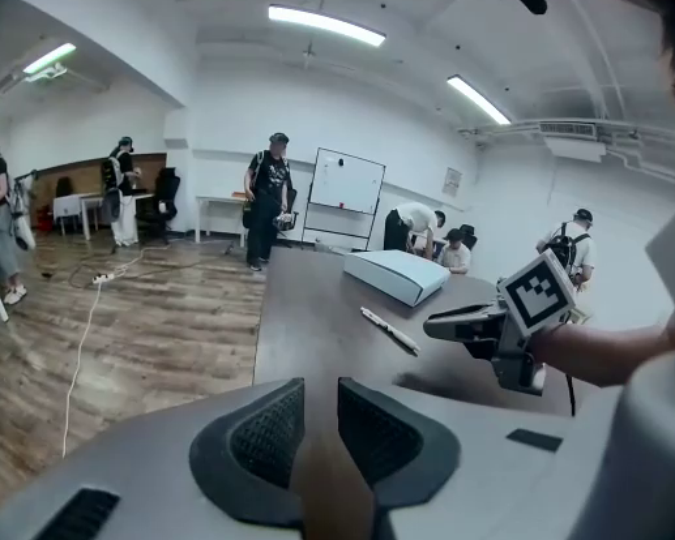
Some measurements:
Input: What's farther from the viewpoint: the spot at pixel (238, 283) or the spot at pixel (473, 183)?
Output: The spot at pixel (473, 183).
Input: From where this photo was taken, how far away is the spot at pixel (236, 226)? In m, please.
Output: 3.28m.
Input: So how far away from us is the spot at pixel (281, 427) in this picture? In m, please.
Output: 0.08m.
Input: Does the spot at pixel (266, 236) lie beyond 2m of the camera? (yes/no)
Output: Yes.
